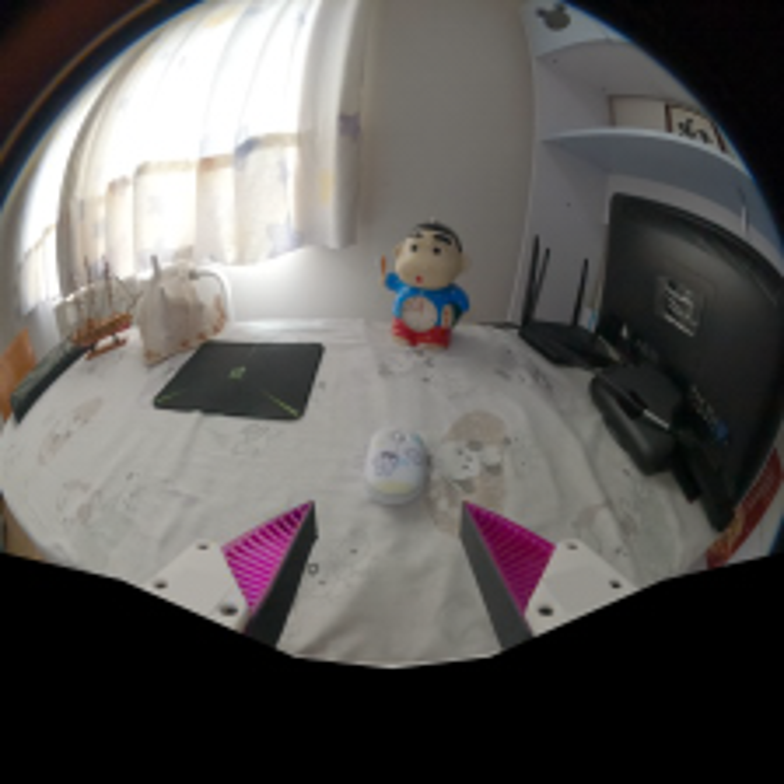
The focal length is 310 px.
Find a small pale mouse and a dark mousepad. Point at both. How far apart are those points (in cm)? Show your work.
Small pale mouse: pixel (397, 463), depth ≈ 29.6 cm
Dark mousepad: pixel (229, 379), depth ≈ 42.6 cm
Gap in the image plane ≈ 27.1 cm
Depth gap = 42.6 - 29.6 = 13.0 cm
Distance = sqrt(gap in the image plane^2 + depth gap^2) = sqrt(27.1^2 + 13.0^2) = 30.1 cm
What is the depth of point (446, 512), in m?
0.279
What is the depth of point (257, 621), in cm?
6.1
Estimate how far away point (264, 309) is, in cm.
84.6
